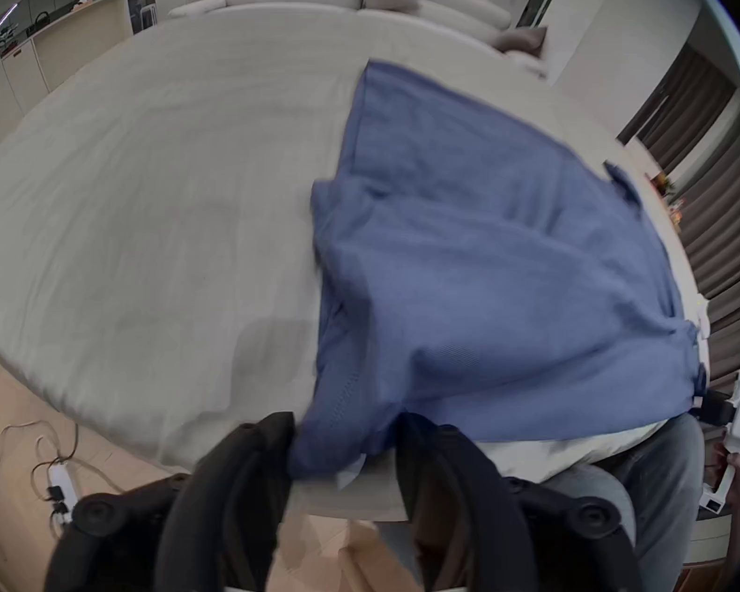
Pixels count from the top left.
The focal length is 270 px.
> Which lies at the greater depth: pixel (x=520, y=112) or pixel (x=322, y=96)? Reply in plain English.
As for pixel (x=520, y=112) and pixel (x=322, y=96), the farther away is pixel (x=520, y=112).
> Range to pixel (x=188, y=98) in millimeters? No need to be exact. Reply in plain English.
Looking through the camera, pixel (x=188, y=98) is about 164 mm away.
> Distance, pixel (x=210, y=114) to pixel (x=520, y=112) in millimeters? No need to be exact. Reply in plain English.
A straight line from pixel (x=210, y=114) to pixel (x=520, y=112) would be 411 mm long.
